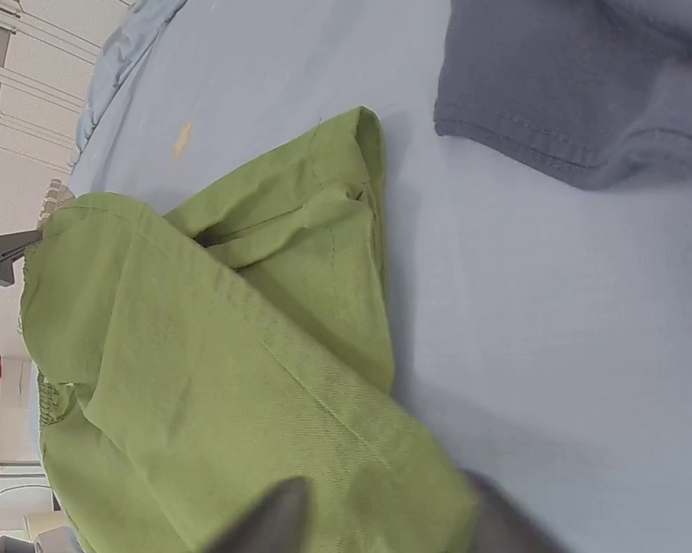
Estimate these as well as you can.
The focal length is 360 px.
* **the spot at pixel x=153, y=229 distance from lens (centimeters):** 17.2
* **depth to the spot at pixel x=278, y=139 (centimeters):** 18.5
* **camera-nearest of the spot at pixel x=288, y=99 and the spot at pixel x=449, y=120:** spot at pixel x=449, y=120
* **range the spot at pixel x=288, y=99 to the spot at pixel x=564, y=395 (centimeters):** 19.1
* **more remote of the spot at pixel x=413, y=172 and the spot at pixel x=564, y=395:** spot at pixel x=413, y=172
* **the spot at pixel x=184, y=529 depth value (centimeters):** 12.7
